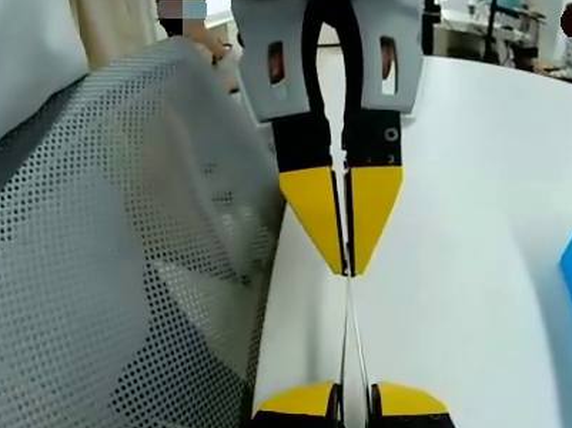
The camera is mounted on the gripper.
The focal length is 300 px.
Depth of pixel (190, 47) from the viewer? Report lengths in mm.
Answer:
197
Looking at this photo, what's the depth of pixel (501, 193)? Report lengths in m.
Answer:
0.211
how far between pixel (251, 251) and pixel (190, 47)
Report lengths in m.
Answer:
0.164
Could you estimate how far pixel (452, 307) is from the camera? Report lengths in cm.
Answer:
15.0
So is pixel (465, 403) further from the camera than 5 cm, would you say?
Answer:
Yes.
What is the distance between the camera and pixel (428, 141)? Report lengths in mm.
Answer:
284
